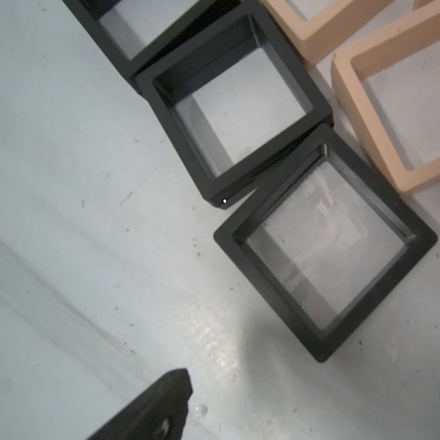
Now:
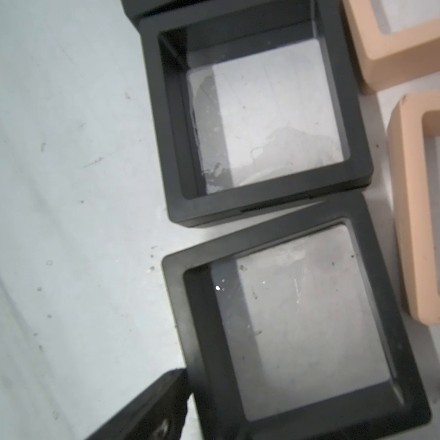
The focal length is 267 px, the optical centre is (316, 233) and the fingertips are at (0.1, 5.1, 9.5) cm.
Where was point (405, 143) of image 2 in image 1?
[348, 86]
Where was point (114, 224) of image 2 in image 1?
[159, 235]
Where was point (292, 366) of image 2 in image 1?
[332, 276]
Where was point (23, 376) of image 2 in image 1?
[126, 378]
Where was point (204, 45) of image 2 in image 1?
[183, 79]
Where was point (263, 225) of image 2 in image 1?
[268, 180]
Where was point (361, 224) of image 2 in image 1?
[336, 143]
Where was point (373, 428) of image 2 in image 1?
[398, 269]
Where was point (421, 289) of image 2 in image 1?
[393, 170]
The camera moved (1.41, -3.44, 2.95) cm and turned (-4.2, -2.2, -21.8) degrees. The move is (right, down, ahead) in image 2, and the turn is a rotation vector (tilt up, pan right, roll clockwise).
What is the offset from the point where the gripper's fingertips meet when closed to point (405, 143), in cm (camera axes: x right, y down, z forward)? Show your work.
Match in image 1: (348, 86)
Lens distortion: small, but non-square pixels can throw off triangulation
Depth by eye ≈ 8.6 cm
Right of the camera ≈ 2.9 cm
Down from the camera ≈ -2.7 cm
From the fingertips = (right, down, depth) - fingertips = (2.9, -2.7, 8.6) - (0.1, 5.1, 9.5) = (2.8, -7.8, -0.9) cm
Between the fingers? no
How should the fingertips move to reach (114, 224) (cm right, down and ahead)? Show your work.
Match in image 1: (159, 235)
Lens distortion: small
Without the rotation = (159, 235) rotated by (4.2, 2.2, 21.8) degrees = (185, 160)
Shift in x = 185 - 114 = 71 px
Pixels from centre = 185 - 316 = -131 px
Depth = (focal length · move right - pixels from centre · move ahead) / shift = (267 · 1.41 - (-131) · 2.95) / 71 = (376.47 - (-386.45)) / 71 = 762.92 / 71 = 10.7 cm
Right of the camera = (x - centre x) · depth / focal length = (114 - 316) · 10.7 / 267 = -8.1 cm
Down from the camera = (y - centre y) · depth / focal length = (224 - 233) · 10.7 / 267 = -0.4 cm
From the fingertips = (right, down, depth) - fingertips = (-8.1, -0.4, 10.7) - (0.1, 5.1, 9.5) = (-8.2, -5.5, 1.2) cm
Between the fingers? no
